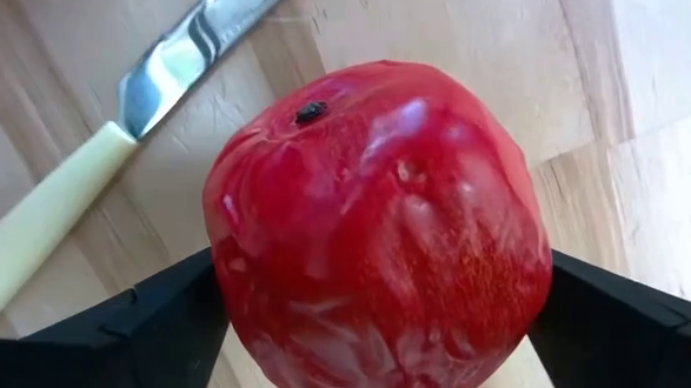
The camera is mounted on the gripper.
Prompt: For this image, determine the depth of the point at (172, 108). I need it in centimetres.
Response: 12.0cm

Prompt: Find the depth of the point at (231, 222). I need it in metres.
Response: 0.072m

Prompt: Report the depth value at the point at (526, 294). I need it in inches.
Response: 2.9in

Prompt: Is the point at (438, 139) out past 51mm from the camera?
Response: Yes

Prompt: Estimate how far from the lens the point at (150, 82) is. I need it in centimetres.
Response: 11.5cm

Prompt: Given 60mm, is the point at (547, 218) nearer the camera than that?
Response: No

